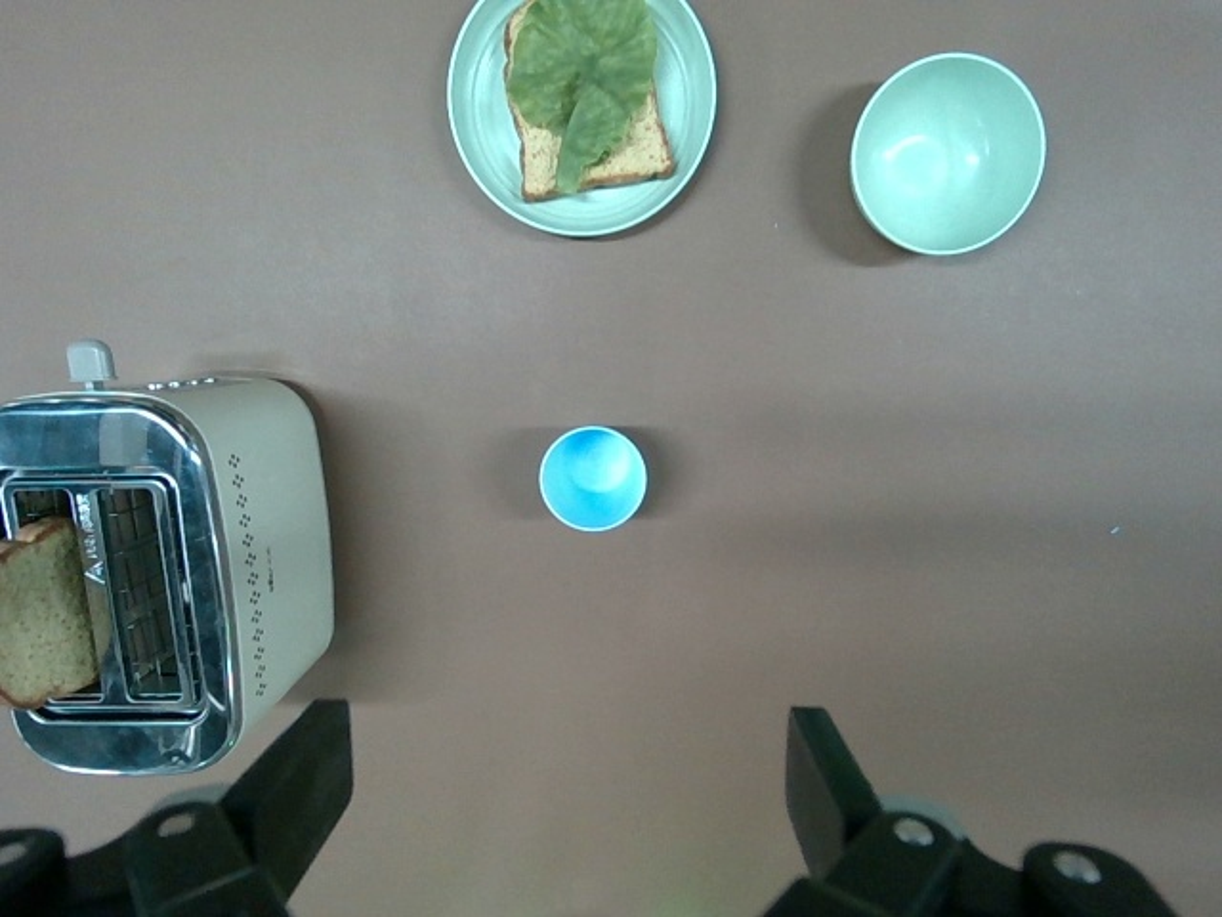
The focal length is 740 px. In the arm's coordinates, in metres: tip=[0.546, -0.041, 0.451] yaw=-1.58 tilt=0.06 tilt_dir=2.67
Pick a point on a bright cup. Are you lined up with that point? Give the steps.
Bright cup: at (592, 472)
Going straight down, the gripper lands at: (619, 466)
Offset right in the picture ≈ -0.022 m
Offset up in the picture ≈ -0.005 m
Picture right, in the arm's axes = (cos(yaw), sin(yaw)) = (cos(-1.58), sin(-1.58)) = (-0.009, -1.000)
Picture up, in the arm's axes = (-sin(yaw), cos(yaw)) = (1.000, -0.009)
Move = offset right * picture right + offset up * picture up = -0.022 * (-0.009, -1.000) + (-0.005) * (1.000, -0.009) = (-0.005, 0.022) m
Target = tip + move = (0.546, -0.041) + (-0.005, 0.022) = (0.541, -0.019) m
Distance to move = sqrt((-0.005)^2 + 0.022^2) = 0.023 m
Lined up (within 0.02 m)? 0.023 >= 0.02, so no
